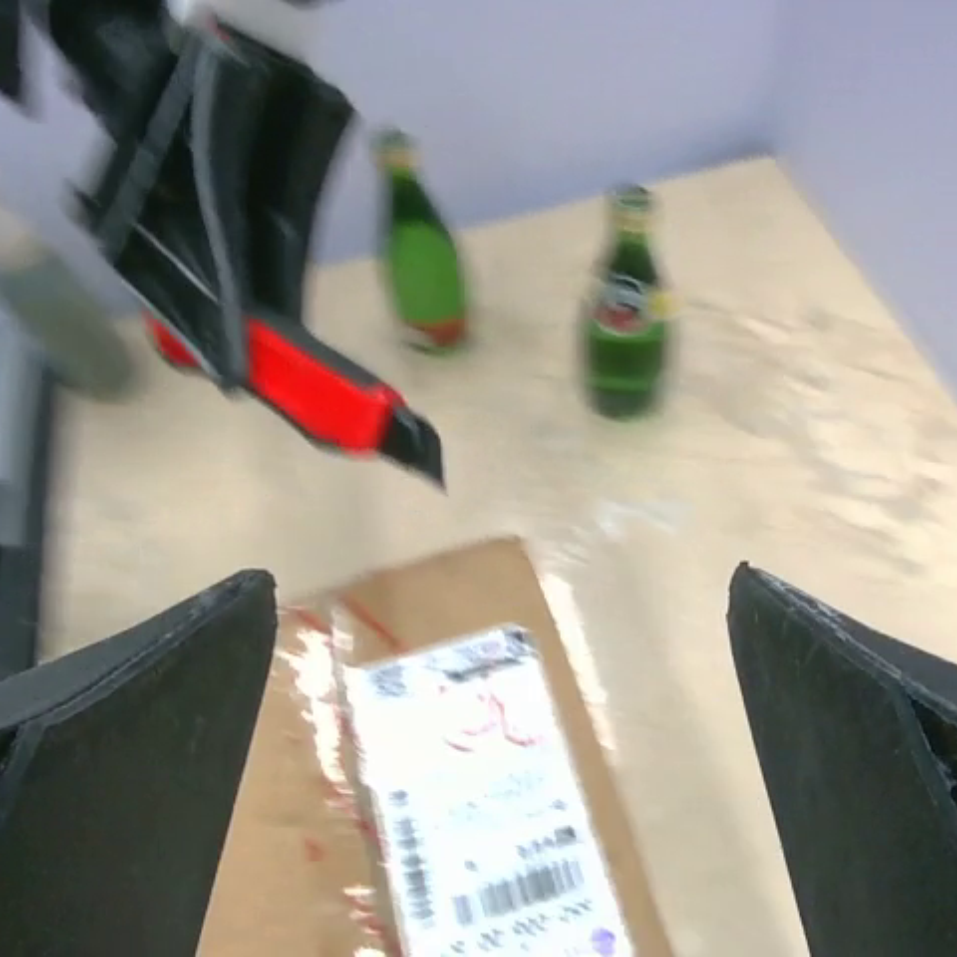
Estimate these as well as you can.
The z-distance from the camera to the label at (495,858) is 29 centimetres.
